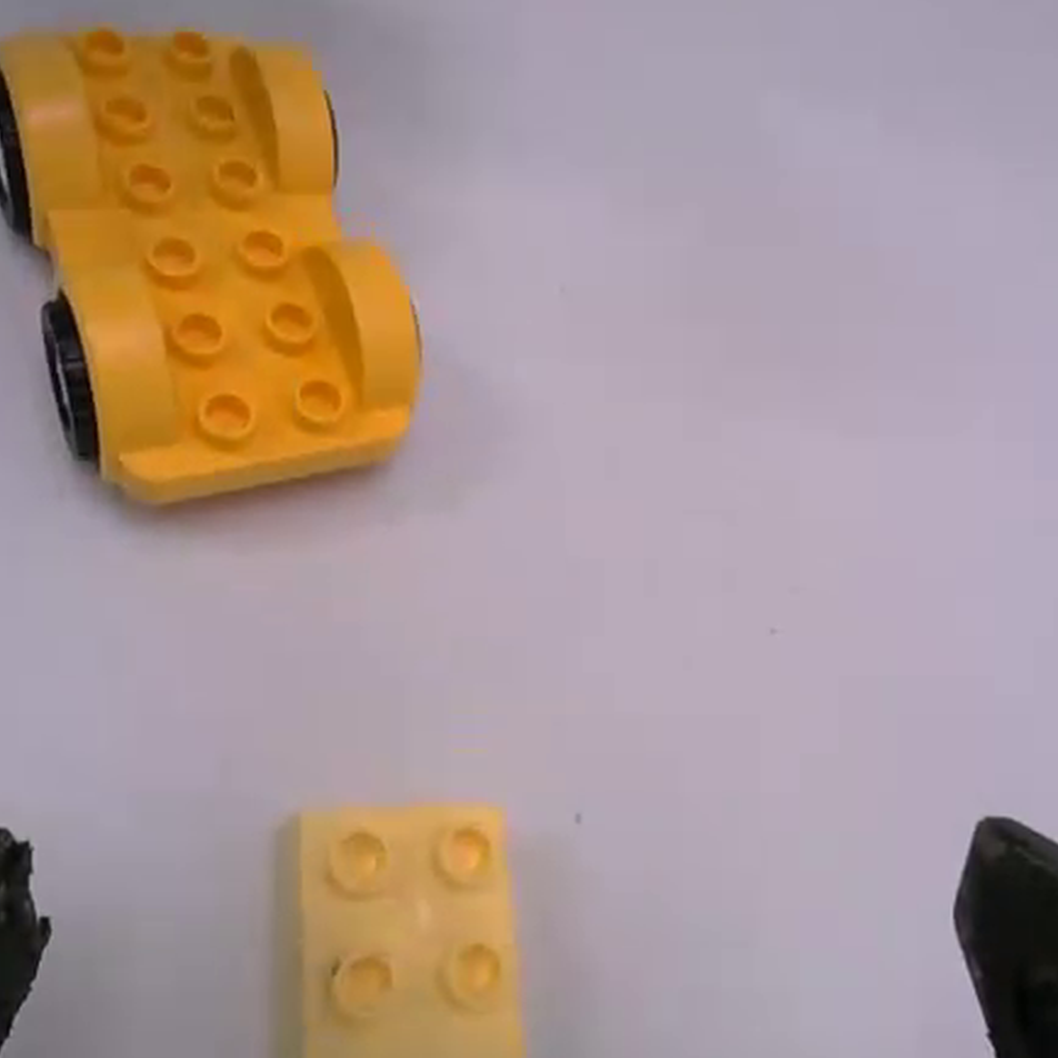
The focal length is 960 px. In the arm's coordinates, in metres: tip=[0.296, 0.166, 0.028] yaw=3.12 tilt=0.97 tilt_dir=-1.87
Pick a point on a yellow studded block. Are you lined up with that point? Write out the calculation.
Yellow studded block: pixel (403, 1017)
Spot straight below the gripper: (375, 919)
Gap right in the picture ≈ 0.005 m
Gap up in the picture ≈ -0.012 m
Picture right, in the arm's axes = (cos(yaw), sin(yaw)) = (cos(3.12), sin(3.12)) = (-1.000, 0.022)
Picture up, in the arm's axes = (-sin(yaw), cos(yaw)) = (-0.022, -1.000)
Move = gap right × picture right + gap up × picture up = 0.005 × (-1.000, 0.022) + (-0.012) × (-0.022, -1.000) = (-0.005, 0.012) m
New position = tip + move = (0.296, 0.166) + (-0.005, 0.012) = (0.291, 0.178) m
Length of the move = √((-0.005)² + 0.012²) = 0.013 m
Lined up (within 0.02 m)? 0.013 < 0.02, so yes
